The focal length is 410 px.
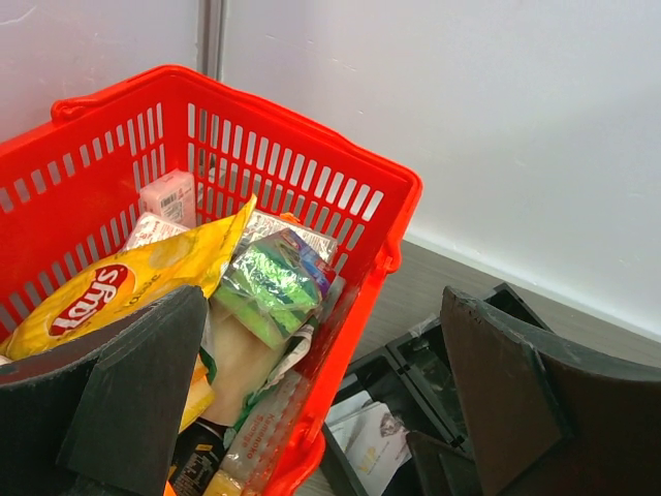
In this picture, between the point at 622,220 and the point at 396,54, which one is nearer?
the point at 396,54

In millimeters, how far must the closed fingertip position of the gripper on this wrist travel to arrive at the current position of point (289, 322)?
180

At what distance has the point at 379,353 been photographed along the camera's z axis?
0.457 metres

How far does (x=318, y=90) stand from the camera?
2.076 feet

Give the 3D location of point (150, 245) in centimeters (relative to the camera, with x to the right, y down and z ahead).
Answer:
(-17.6, -0.5, 39.3)

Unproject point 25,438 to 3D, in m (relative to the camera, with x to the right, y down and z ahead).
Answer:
(-0.046, 0.029, 0.061)

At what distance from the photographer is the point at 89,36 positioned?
15.68 inches

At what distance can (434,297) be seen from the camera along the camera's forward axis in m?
0.646

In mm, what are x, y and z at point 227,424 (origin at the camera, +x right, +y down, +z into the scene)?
(-93, 155, 360)

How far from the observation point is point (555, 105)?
552 mm

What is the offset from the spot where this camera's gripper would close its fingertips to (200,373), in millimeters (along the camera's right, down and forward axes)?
(-107, 85, 190)

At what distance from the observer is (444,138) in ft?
2.051

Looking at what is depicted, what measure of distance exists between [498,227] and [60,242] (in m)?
0.633

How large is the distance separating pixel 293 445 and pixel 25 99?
37.6 centimetres

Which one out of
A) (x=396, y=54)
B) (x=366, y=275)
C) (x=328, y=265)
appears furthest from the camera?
(x=396, y=54)

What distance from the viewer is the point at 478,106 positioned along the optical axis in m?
0.581

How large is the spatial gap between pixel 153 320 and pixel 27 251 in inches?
13.07

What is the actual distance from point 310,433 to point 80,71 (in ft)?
1.362

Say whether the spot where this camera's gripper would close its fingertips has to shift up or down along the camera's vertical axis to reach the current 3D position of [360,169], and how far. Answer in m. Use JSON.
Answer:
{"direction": "up", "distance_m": 0.104}

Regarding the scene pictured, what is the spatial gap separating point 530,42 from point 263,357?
501mm

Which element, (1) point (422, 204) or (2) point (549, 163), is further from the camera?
(1) point (422, 204)

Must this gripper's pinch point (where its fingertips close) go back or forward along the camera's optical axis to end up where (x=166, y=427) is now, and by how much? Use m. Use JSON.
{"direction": "back", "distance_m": 0.036}

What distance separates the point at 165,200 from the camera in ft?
1.555

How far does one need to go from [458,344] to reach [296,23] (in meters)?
0.577

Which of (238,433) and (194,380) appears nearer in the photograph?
(194,380)

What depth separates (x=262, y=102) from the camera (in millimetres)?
437

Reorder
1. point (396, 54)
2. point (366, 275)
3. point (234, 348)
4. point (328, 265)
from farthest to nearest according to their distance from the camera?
point (396, 54) → point (328, 265) → point (234, 348) → point (366, 275)
